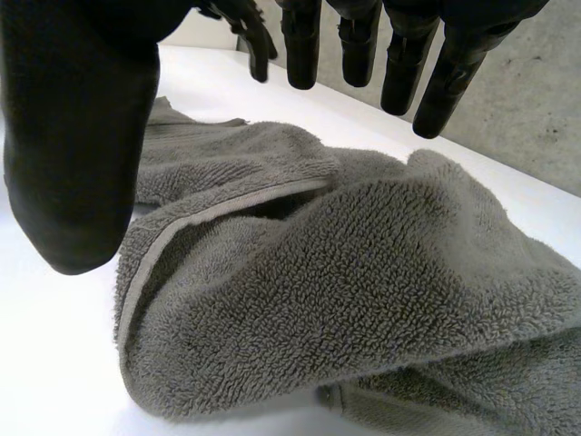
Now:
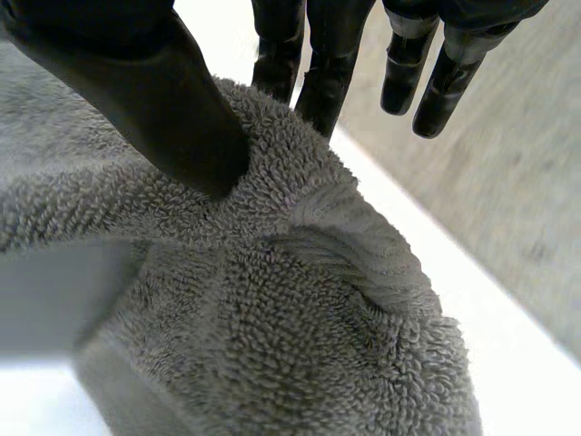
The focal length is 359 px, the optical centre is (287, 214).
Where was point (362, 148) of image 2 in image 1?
[366, 102]
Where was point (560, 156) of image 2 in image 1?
[545, 46]
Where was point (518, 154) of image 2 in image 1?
[508, 58]
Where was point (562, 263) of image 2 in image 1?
[575, 136]
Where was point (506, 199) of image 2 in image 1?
[509, 100]
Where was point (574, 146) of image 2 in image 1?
[554, 33]
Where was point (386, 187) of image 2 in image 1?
[401, 128]
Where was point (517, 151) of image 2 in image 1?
[506, 55]
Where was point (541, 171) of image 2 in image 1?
[532, 65]
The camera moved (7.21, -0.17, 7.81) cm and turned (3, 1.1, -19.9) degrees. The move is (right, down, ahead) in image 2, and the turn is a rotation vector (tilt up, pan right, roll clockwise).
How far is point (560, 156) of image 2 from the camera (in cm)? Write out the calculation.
Same point in image 1: (545, 46)
Lens distortion: small
Corrected for the turn = (545, 46) rotated by (-3, -1.1, 19.9) degrees = (568, 163)
Shift in x = 568 - 560 = 8 px, too small to triangulate
Depth by eye ≈ 48.6 cm
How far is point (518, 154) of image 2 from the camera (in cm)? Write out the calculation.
Same point in image 1: (508, 58)
Lens distortion: small
Corrected for the turn = (508, 58) rotated by (-3, -1.1, 19.9) degrees = (531, 162)
Shift in x = 531 - 518 = 13 px
Pixels from centre = 531 - 287 = 244 px
Depth = (focal length × move right - pixels from centre × move ahead) / shift = (359 × 7.21 - 244 × 7.81) / 13 = (2588.39 - 1905.64) / 13 = 682.75 / 13 = 52.5 cm
